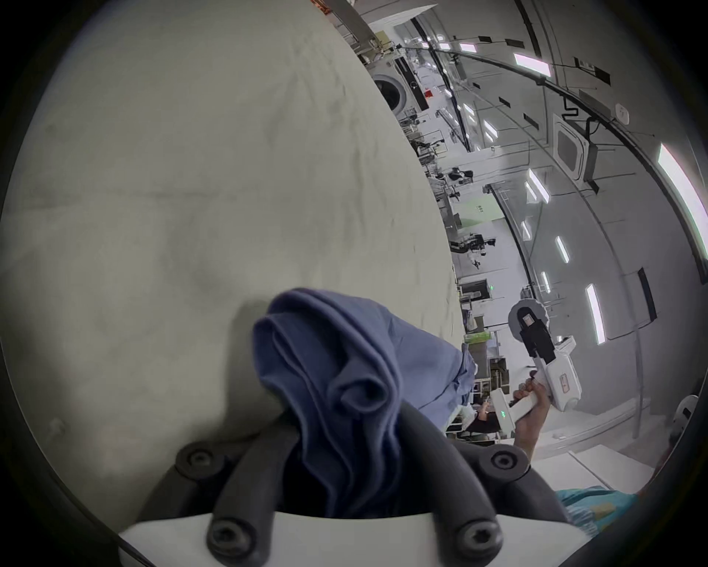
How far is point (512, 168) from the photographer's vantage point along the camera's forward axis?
205.31 inches

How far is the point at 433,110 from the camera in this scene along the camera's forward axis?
552.8 centimetres

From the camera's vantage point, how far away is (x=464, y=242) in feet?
14.158

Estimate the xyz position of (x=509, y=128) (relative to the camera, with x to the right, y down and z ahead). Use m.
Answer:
(5.791, -5.820, 4.893)

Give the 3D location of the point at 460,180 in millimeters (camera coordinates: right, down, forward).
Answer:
(2578, -2515, 4282)

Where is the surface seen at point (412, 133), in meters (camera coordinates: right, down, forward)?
(2.228, -5.805, 6.499)

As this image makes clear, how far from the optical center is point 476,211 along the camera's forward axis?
496.1 cm

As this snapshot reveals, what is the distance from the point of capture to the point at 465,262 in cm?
494.7

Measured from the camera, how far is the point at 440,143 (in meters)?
6.498

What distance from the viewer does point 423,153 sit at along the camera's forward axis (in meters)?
7.015

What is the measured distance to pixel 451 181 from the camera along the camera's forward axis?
14.378 ft

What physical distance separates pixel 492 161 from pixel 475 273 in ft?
13.913

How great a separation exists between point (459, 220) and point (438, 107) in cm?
470.1

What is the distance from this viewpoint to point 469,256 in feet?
14.068
